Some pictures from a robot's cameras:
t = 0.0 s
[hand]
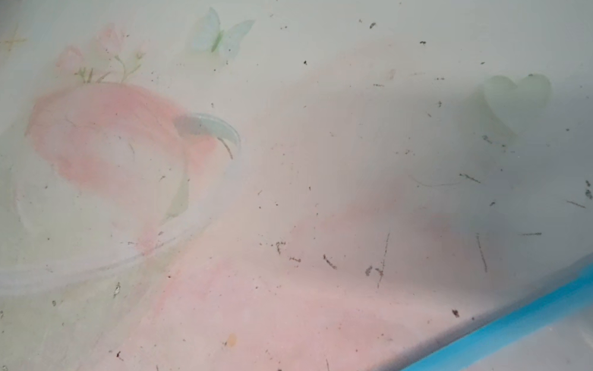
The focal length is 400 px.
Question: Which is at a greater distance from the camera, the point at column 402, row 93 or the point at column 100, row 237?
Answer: The point at column 100, row 237

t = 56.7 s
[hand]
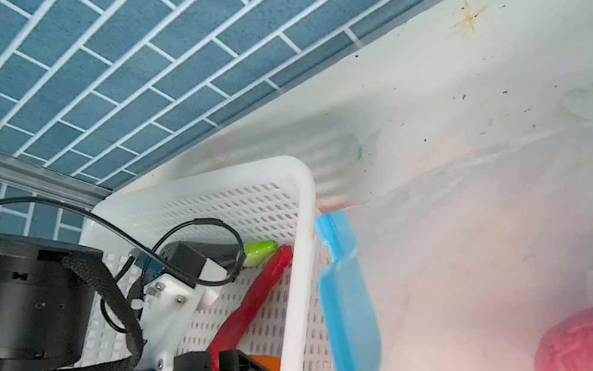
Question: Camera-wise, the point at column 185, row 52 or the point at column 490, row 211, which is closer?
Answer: The point at column 490, row 211

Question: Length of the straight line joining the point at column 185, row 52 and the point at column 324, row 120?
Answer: 18.5 cm

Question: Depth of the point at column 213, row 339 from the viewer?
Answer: 45.4 cm

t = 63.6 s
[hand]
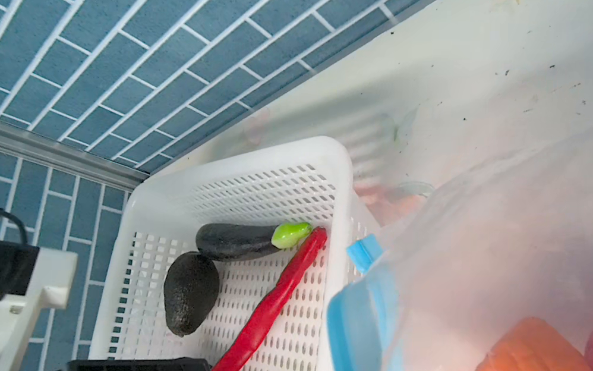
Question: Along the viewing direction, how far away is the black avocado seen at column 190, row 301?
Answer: 47.1 cm

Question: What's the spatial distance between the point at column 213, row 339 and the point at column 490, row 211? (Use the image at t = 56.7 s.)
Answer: 32.4 cm

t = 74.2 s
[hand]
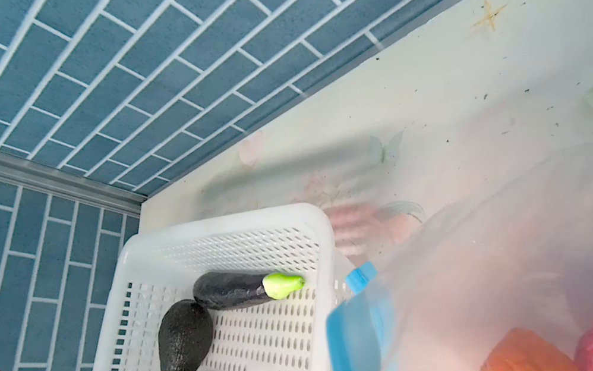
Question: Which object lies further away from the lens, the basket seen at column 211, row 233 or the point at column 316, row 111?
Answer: The point at column 316, row 111

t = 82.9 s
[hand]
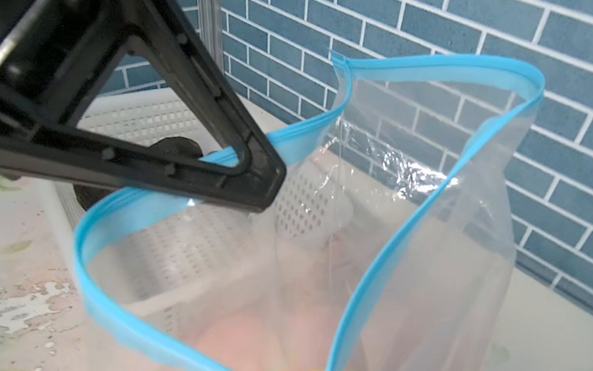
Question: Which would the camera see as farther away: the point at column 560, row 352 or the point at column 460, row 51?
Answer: The point at column 460, row 51

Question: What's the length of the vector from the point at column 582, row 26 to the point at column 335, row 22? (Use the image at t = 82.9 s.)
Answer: 35.6 cm

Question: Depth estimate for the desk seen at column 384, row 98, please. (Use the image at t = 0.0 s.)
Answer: 23.5 cm

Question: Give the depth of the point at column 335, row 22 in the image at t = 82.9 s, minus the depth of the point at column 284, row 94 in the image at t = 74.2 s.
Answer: 10.5 cm

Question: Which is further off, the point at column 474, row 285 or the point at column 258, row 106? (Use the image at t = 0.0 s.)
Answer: The point at column 258, row 106

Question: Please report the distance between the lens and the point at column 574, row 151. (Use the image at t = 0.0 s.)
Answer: 18.8 cm

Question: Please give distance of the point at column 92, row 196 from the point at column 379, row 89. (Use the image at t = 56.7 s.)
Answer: 59.0 cm

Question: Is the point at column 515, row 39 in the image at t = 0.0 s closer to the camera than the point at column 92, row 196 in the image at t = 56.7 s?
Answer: Yes

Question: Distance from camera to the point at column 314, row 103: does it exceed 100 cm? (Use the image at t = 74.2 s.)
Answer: No

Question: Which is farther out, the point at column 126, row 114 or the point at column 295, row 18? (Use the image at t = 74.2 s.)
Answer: The point at column 126, row 114

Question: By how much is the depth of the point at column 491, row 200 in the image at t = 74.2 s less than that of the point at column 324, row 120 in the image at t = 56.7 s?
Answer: 14.1 cm

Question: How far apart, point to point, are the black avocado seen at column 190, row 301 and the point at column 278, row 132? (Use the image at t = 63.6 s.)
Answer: 21.8 cm

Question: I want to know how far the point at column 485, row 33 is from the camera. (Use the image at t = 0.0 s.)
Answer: 22.6 cm

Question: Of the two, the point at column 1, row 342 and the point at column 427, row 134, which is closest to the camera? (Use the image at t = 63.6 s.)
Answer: The point at column 1, row 342

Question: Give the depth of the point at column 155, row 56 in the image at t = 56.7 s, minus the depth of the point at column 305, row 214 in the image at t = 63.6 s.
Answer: 11.4 cm

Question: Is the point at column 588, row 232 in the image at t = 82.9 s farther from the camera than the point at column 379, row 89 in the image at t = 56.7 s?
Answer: Yes

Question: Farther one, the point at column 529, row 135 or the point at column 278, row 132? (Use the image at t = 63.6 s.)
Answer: The point at column 278, row 132

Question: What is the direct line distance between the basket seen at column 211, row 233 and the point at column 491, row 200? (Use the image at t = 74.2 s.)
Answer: 26.2 cm

